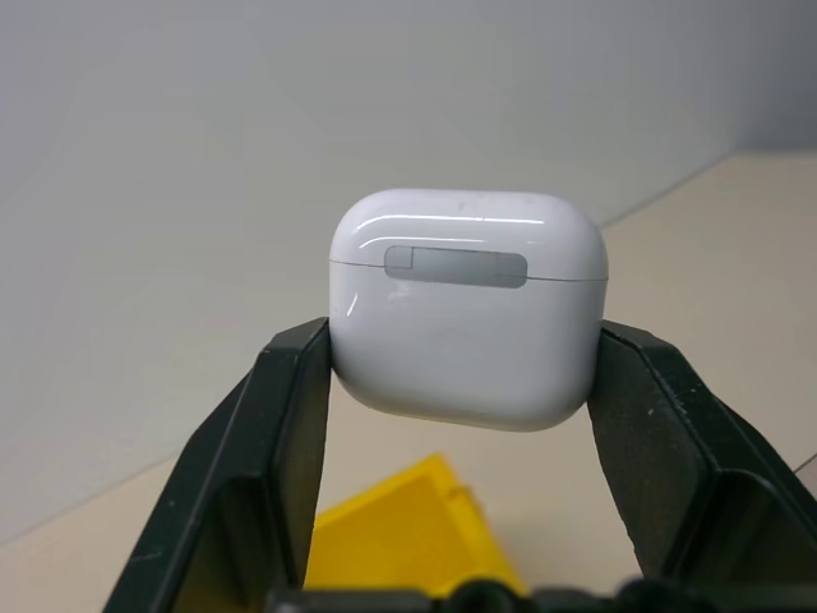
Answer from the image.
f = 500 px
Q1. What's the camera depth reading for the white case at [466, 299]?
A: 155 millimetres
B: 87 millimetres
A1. B

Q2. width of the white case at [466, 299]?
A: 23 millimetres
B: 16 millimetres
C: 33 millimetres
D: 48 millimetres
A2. D

